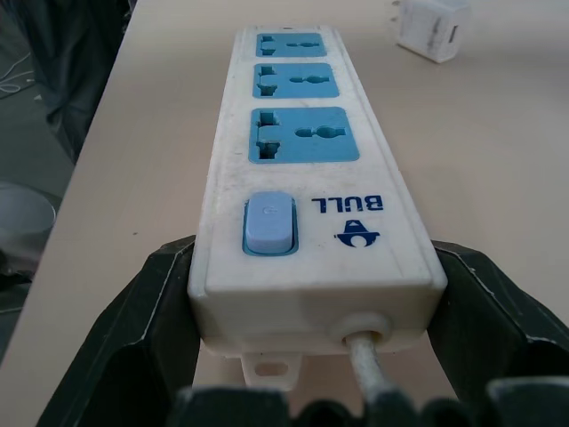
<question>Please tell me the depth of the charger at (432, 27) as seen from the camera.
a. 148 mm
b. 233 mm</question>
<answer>b</answer>
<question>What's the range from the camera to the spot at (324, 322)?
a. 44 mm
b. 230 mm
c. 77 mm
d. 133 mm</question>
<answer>c</answer>
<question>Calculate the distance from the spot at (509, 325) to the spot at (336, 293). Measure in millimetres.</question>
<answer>31 mm.</answer>
